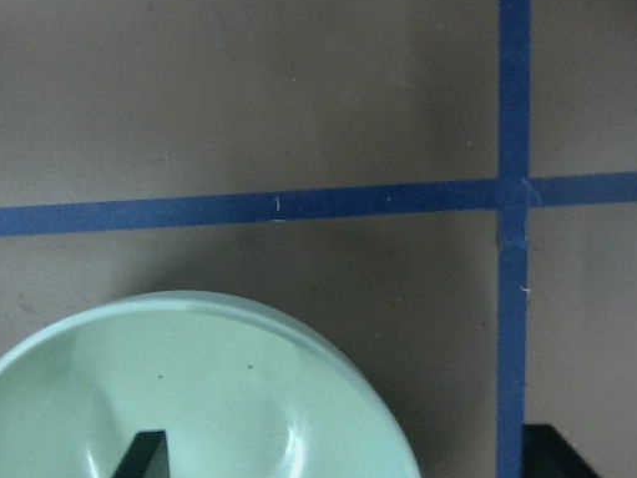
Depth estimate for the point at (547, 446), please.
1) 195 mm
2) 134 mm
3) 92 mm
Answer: 2
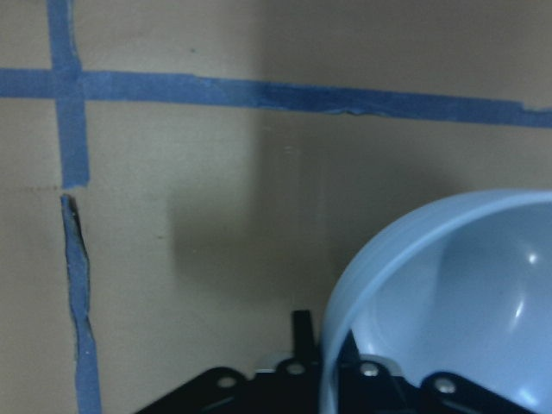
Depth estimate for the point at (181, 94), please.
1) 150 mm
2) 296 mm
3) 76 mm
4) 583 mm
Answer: 1
